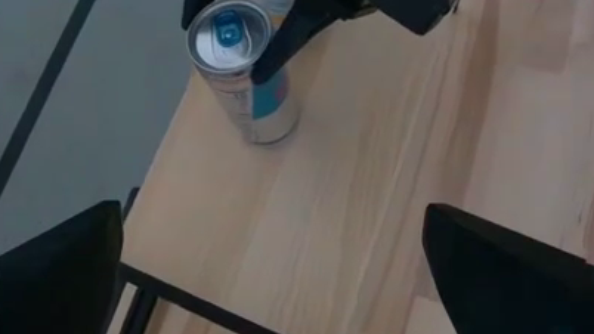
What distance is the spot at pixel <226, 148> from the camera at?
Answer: ~39.5 centimeters
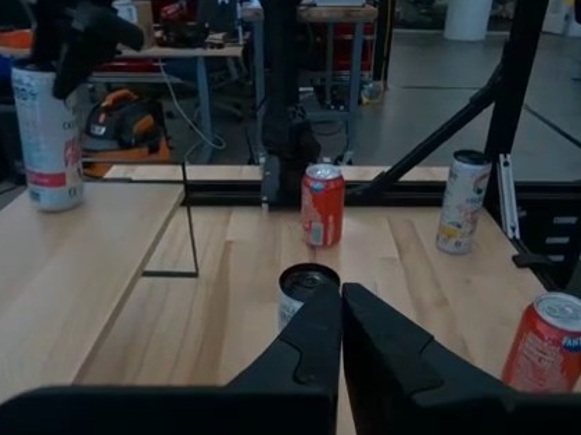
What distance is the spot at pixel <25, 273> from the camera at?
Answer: ~42.4 centimeters
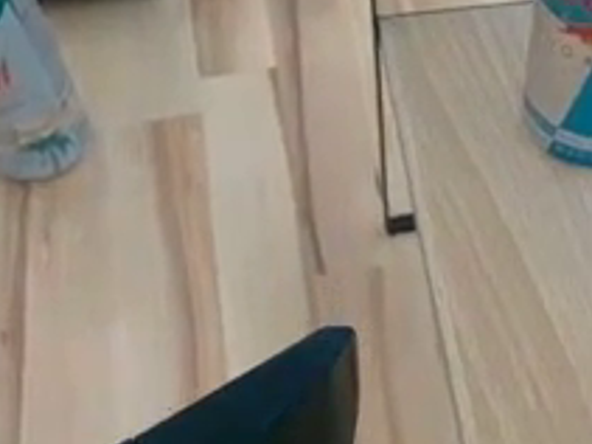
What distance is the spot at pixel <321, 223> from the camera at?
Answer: ~50.3 centimeters
